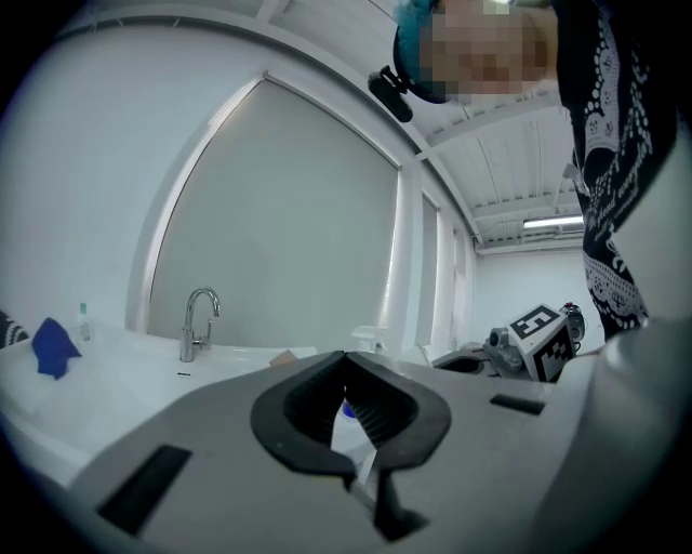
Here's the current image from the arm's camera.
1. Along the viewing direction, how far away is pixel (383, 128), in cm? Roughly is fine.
approx. 124 cm
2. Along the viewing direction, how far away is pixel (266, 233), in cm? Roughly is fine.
approx. 80 cm
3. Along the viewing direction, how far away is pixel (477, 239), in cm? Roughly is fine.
approx. 297 cm
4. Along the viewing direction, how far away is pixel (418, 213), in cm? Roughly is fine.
approx. 151 cm
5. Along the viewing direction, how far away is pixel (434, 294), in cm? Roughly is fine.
approx. 204 cm
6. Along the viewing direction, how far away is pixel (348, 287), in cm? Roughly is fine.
approx. 115 cm
